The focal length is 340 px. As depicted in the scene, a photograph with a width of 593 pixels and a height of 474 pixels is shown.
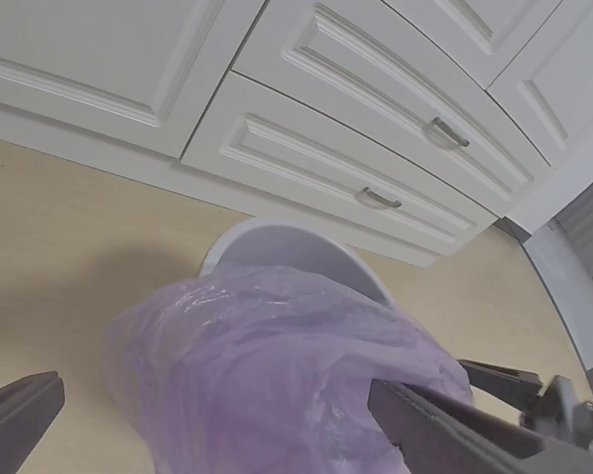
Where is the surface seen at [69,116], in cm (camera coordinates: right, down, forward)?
(-32.8, -17.9, 40.5)

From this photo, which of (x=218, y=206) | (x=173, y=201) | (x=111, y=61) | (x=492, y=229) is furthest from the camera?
(x=492, y=229)

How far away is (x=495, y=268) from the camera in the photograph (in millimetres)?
1510

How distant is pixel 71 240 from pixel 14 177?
0.145 metres

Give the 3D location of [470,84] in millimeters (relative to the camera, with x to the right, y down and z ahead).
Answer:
(298, -243, 519)

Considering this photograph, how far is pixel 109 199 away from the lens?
0.490m

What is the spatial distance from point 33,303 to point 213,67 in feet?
1.277

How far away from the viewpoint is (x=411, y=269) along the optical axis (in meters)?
0.972

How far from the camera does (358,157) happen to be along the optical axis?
601mm

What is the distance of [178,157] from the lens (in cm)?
51.6

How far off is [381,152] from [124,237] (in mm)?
460

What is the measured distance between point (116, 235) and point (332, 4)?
0.445 metres

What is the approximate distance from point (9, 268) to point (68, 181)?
183 millimetres

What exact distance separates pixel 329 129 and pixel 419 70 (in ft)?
0.550

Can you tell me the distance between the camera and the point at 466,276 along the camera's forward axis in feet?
3.955

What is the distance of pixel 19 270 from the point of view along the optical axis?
0.338 metres

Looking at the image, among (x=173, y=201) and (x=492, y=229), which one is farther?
(x=492, y=229)

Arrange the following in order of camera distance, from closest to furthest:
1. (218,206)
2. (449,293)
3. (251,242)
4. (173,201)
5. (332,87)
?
(251,242) → (332,87) → (173,201) → (218,206) → (449,293)

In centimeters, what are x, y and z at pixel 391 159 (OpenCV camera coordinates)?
(17.7, -13.9, 62.1)

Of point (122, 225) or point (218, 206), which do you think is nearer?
point (122, 225)

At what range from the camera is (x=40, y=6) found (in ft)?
0.910

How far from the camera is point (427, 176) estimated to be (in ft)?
2.215

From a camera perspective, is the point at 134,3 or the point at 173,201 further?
the point at 173,201
